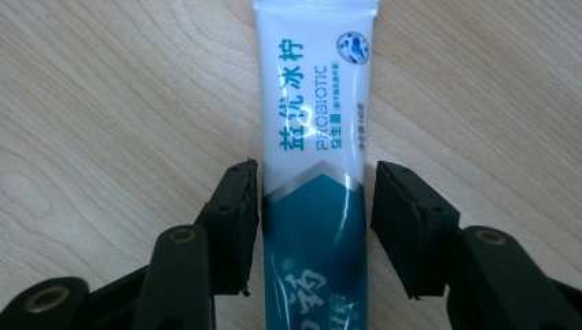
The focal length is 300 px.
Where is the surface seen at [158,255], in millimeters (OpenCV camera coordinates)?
(-27, 19, 61)

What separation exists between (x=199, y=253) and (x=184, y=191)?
0.059m

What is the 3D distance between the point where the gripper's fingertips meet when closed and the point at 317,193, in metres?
0.018

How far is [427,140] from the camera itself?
114mm

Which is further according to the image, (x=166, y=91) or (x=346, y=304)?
(x=166, y=91)

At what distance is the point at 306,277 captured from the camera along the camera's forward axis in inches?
3.60

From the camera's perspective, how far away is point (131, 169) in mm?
116

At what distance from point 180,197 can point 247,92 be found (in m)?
0.048

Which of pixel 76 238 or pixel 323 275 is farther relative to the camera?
pixel 76 238

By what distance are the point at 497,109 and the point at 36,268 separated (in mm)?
189

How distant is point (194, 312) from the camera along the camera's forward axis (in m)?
0.047

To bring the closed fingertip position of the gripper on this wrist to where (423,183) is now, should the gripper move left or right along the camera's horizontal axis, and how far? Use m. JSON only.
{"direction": "right", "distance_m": 0.027}

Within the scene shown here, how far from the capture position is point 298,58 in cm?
9.9

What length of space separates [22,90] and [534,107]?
0.201 meters

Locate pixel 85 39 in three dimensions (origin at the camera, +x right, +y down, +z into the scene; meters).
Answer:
(-0.082, -0.050, 0.119)

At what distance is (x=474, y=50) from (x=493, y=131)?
0.105 feet

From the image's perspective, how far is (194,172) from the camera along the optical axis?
0.116 meters

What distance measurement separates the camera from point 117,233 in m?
0.116

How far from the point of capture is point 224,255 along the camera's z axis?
0.231 ft

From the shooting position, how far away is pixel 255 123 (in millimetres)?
116

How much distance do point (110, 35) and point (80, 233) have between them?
80 millimetres

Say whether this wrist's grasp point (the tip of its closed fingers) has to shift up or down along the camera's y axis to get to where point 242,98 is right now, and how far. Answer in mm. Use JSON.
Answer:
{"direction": "up", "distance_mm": 32}

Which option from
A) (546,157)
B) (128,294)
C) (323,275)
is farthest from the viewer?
(546,157)

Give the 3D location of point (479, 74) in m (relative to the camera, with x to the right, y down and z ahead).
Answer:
(0.073, -0.034, 0.114)

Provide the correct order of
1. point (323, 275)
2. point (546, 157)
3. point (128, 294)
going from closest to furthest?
1. point (128, 294)
2. point (323, 275)
3. point (546, 157)

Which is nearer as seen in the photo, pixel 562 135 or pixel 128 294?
pixel 128 294

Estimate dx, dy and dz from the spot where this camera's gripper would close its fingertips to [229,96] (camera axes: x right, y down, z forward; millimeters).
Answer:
(-32, -33, 4)
